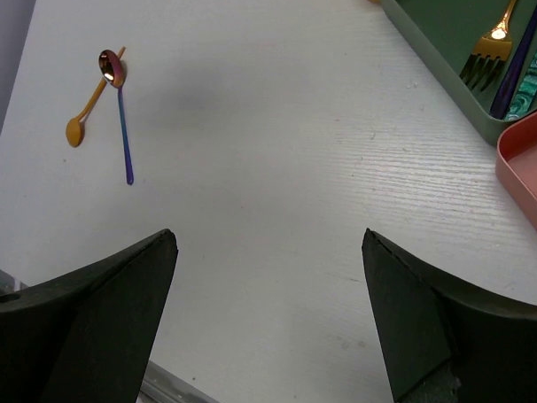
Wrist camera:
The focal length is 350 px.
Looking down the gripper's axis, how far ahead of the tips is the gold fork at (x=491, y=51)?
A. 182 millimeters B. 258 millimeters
A
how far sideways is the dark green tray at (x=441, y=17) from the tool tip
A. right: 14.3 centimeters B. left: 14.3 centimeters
A
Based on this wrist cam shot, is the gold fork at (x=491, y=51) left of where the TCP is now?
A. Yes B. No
B
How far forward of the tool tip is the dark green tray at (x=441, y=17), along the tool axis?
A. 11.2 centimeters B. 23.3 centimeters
B
